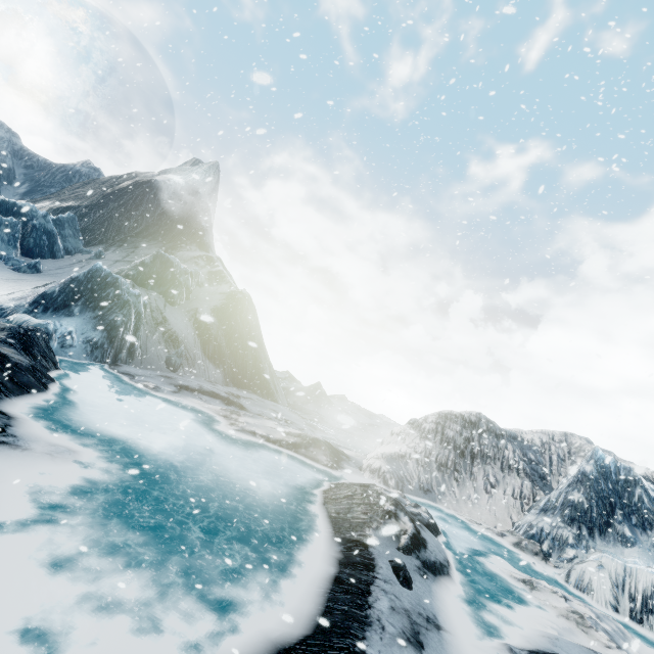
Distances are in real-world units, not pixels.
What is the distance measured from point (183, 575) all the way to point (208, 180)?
62.2 m

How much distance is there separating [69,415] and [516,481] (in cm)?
2014

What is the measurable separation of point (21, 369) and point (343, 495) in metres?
11.0

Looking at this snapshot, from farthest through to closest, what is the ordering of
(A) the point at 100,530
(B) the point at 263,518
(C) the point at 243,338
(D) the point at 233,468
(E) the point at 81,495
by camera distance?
(C) the point at 243,338 > (D) the point at 233,468 > (B) the point at 263,518 > (E) the point at 81,495 > (A) the point at 100,530

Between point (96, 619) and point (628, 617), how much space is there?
13.7 meters

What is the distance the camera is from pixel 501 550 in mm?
12289

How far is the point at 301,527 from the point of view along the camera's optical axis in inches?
316

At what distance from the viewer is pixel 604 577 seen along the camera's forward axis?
33.9 feet

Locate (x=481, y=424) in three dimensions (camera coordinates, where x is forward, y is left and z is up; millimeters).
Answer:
(20000, -9469, -5969)

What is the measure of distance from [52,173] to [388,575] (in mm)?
90556

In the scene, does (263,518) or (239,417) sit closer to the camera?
(263,518)

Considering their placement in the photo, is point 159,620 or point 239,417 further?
point 239,417

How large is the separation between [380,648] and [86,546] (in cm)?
442

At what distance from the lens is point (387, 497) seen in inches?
387

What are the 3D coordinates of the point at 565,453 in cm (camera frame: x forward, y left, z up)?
(1966, -1434, -759)

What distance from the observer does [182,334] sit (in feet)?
93.8

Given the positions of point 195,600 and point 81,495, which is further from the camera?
point 81,495

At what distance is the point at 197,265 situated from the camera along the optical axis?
40375mm

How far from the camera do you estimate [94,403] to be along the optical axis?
1237 centimetres

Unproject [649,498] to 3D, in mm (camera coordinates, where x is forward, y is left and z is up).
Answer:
(15195, -14982, -7954)

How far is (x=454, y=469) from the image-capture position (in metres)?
17.6

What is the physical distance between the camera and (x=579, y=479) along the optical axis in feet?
51.6

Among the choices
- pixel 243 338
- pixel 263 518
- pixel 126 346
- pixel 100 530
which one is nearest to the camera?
pixel 100 530
